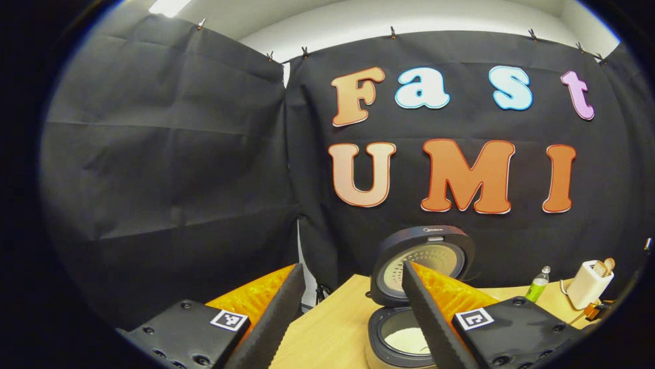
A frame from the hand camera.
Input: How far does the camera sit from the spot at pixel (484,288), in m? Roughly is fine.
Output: I'd estimate 0.59 m.
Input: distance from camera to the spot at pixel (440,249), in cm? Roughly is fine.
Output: 36 cm, roughly.
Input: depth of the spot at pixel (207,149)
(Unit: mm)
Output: I'd say 729 mm.
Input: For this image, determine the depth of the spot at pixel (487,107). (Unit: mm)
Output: It's roughly 584 mm from the lens.
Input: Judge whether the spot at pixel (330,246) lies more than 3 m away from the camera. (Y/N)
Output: N.
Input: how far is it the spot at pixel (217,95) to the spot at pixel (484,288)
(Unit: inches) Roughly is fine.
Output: Estimated: 59 in.
